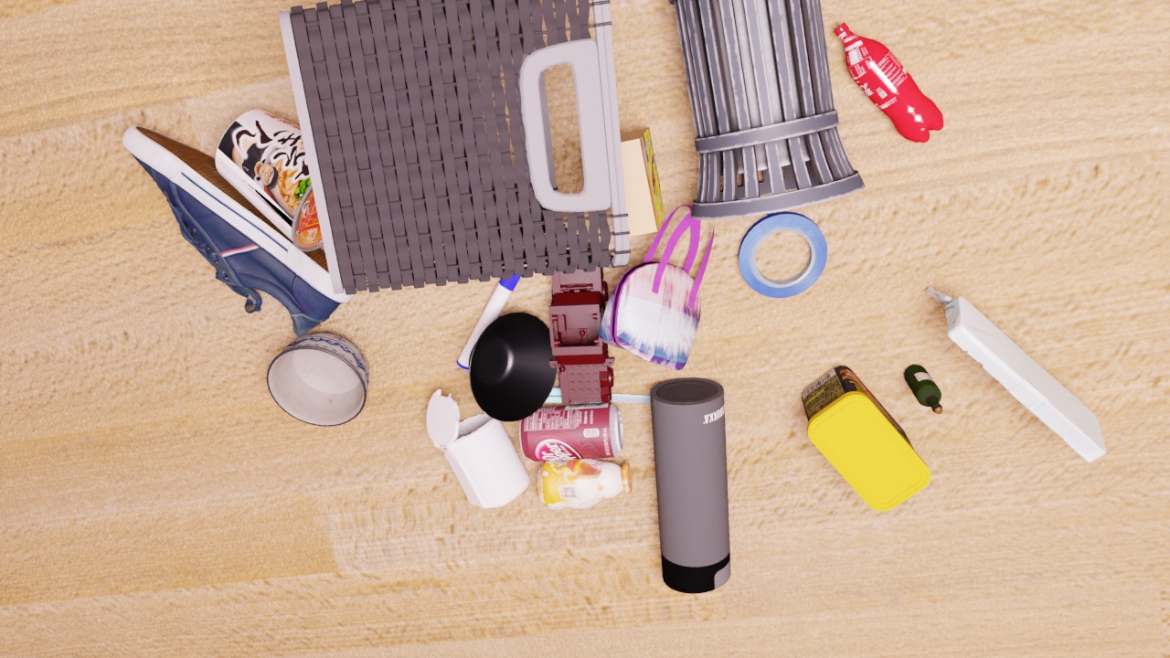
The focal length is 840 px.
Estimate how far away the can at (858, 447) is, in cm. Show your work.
Endpoints: (810, 382), (909, 498)
True size ≈ 16.5 cm
Size in pixels = √((909 - 810)² + (498 - 382)²) = 153 px
Distance = focal length · true size / size in pixels = 840 · 16.5 / 153 = 90.6 cm
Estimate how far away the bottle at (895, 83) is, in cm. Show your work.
Endpoints: (837, 26), (930, 135)
True size ≈ 14.1 cm
Size in pixels = √((930 - 837)² + (135 - 26)²) = 143 px
Distance = focal length · true size / size in pixels = 840 · 14.1 / 143 = 82.8 cm
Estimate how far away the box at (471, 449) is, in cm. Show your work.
Endpoints: (438, 389), (510, 502)
True size ≈ 15.8 cm
Size in pixels = √((510 - 438)² + (502 - 389)²) = 134 px
Distance = focal length · true size / size in pixels = 840 · 15.8 / 134 = 99.0 cm
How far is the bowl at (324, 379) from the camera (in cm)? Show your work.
Endpoints: (266, 379), (369, 379)
True size ≈ 12.2 cm
Size in pixels = 369 - 266 = 103 px
Distance = focal length · true size / size in pixels = 840 · 12.2 / 103 = 99.5 cm
